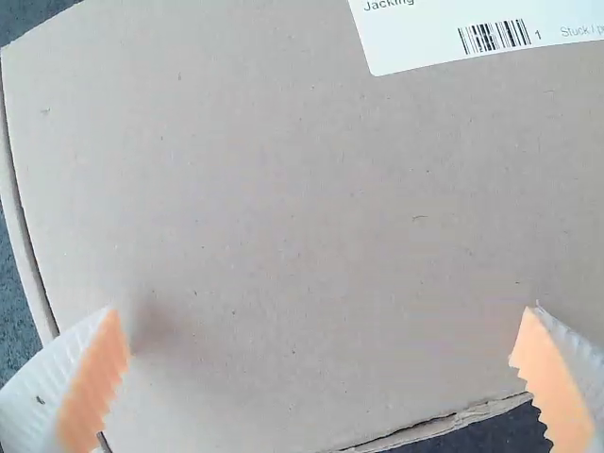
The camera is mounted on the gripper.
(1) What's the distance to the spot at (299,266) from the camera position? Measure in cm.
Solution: Approx. 13.2 centimetres
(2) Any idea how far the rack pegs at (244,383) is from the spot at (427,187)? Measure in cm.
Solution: I can't find the rack pegs in this picture.
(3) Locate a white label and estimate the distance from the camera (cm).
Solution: (472,28), 13.5 centimetres
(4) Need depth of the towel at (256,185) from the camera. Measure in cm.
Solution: This photo doesn't show any towel.
